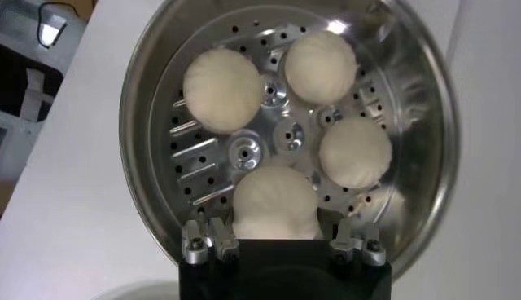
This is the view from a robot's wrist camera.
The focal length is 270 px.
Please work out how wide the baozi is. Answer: 7.3 centimeters
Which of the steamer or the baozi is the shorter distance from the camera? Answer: the baozi
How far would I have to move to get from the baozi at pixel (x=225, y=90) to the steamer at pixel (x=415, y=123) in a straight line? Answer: 20.2 centimeters
